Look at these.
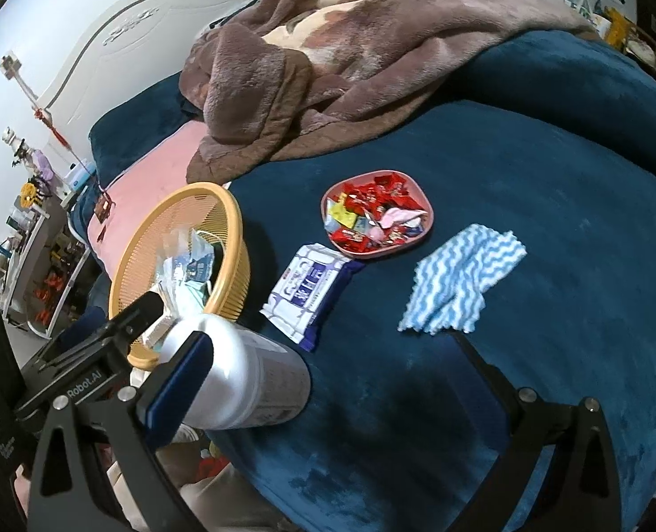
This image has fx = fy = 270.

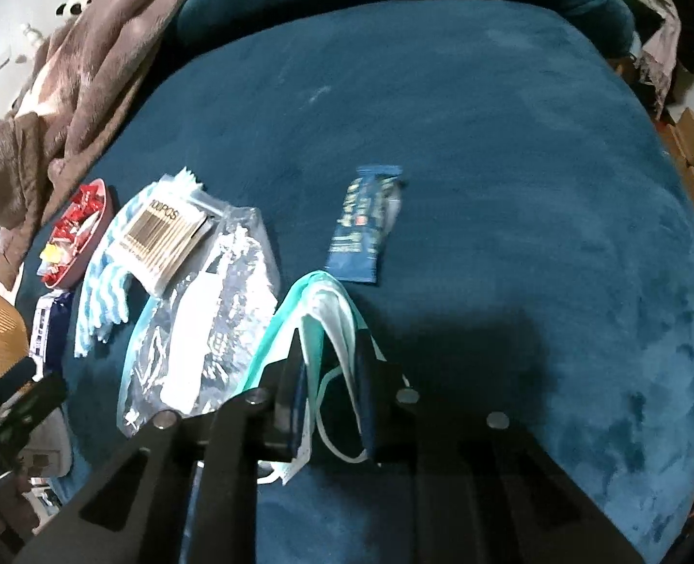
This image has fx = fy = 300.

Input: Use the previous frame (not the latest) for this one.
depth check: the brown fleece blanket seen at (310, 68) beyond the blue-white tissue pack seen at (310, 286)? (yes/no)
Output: Yes
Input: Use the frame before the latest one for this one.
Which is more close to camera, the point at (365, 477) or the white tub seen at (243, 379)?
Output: Should be the white tub seen at (243, 379).
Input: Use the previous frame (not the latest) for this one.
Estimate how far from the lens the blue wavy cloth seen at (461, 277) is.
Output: Close to 10.5 inches.
